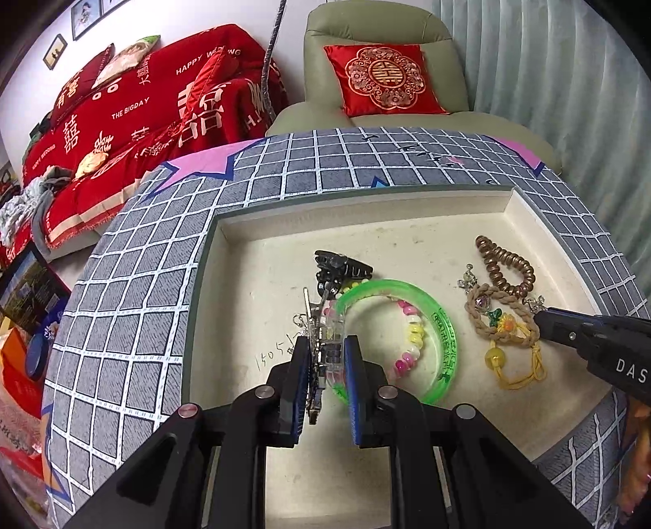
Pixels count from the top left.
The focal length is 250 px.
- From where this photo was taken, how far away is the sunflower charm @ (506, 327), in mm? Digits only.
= 129
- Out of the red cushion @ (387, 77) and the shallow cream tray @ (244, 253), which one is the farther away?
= red cushion
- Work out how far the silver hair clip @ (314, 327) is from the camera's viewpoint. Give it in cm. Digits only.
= 12.9
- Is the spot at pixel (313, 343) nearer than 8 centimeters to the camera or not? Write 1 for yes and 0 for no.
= 0
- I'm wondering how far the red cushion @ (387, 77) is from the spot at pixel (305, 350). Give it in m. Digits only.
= 1.011
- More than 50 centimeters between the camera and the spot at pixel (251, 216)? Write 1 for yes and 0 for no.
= 0
